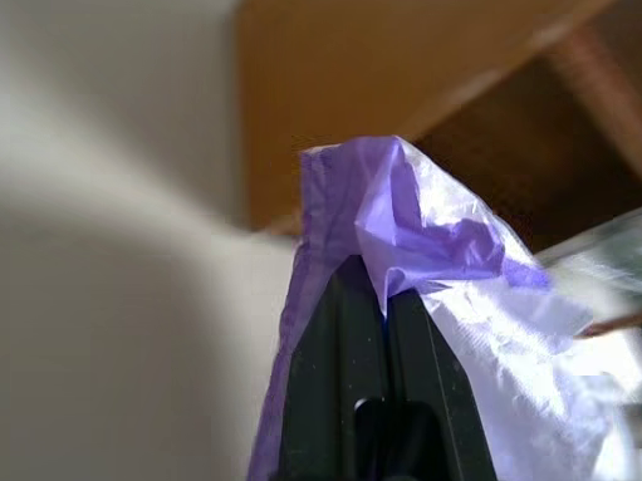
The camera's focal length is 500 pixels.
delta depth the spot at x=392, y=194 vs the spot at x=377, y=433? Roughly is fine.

Around 31 millimeters deeper.

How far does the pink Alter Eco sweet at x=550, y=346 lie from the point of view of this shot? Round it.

This image doesn't seem to have a pink Alter Eco sweet in it.

